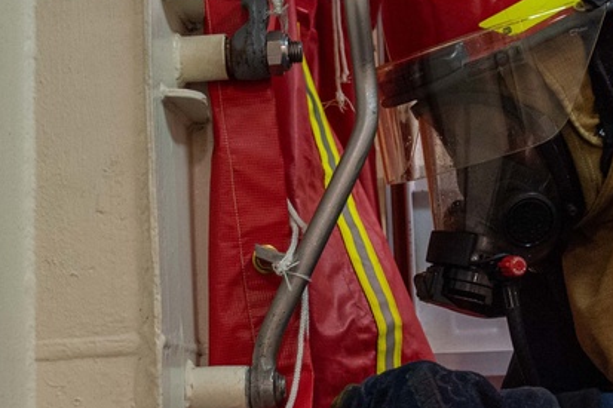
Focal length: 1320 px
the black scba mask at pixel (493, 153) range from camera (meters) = 1.42
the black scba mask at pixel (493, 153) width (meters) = 0.19
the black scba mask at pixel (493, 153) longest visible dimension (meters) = 0.31
